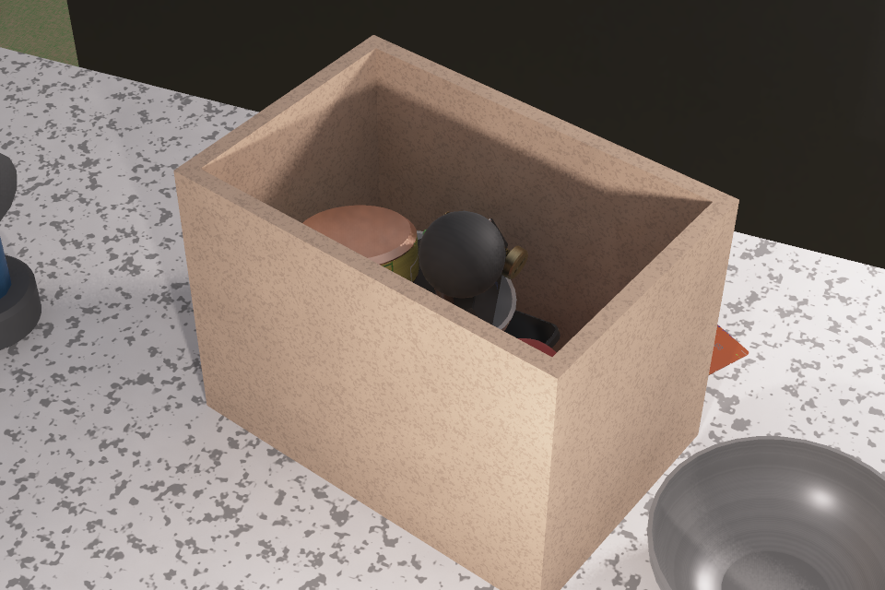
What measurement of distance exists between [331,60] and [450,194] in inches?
28.53

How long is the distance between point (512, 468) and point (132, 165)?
0.565 meters

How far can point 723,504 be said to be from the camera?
105.2 cm

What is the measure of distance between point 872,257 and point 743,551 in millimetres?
747

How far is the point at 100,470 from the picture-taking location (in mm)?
1098

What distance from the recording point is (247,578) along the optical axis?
1030mm

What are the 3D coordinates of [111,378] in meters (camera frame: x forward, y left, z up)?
(1.164, 0.249, -0.063)

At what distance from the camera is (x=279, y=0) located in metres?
1.790

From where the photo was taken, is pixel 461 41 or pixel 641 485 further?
pixel 461 41

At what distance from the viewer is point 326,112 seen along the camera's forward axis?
1085 millimetres

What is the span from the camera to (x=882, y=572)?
3.319ft

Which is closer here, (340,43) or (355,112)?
(355,112)

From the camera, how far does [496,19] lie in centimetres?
169.2

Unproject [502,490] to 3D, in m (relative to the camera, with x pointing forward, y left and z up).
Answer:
(0.957, -0.037, -0.121)

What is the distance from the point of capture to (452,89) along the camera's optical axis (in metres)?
1.072

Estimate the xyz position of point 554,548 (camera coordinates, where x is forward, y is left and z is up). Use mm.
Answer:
(980, -71, -160)

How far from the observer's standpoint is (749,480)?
3.463 ft

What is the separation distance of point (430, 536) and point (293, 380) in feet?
0.458

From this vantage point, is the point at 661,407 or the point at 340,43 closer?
the point at 661,407

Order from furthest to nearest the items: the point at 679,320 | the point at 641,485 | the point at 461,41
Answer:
the point at 461,41
the point at 641,485
the point at 679,320

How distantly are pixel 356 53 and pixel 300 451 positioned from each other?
11.13 inches

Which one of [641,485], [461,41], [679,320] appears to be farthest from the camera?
[461,41]

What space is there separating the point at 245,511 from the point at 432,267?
0.226 meters
